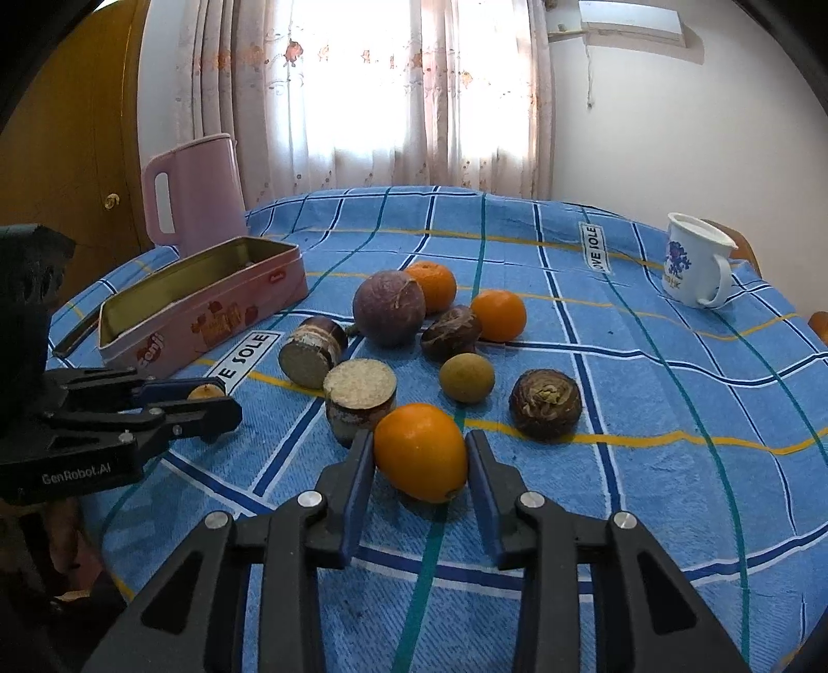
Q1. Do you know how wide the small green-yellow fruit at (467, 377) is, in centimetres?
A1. Roughly 3.0 cm

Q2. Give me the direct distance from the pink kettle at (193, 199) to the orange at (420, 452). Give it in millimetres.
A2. Roughly 542 mm

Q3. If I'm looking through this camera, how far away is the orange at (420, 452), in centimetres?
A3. Roughly 10.3 cm

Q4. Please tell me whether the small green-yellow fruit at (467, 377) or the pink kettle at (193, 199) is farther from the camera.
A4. The pink kettle

